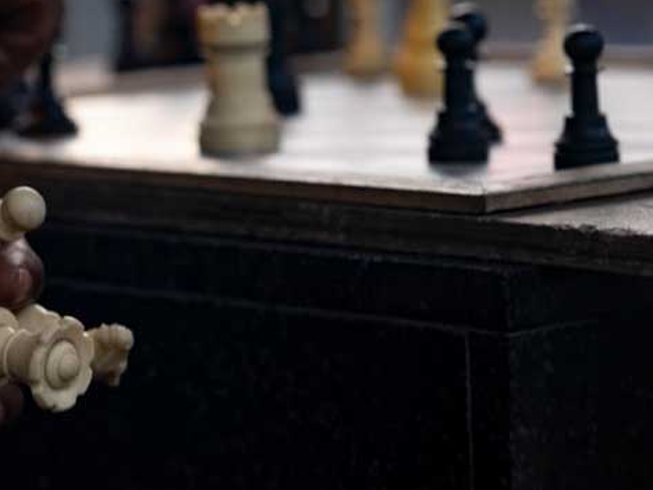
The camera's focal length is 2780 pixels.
1. Estimate the actual length of the white chess rook at (237, 81).
About 5.0 centimetres.
2. At what distance from the camera does the white chess rook at (237, 81) appear?
About 93.7 centimetres.
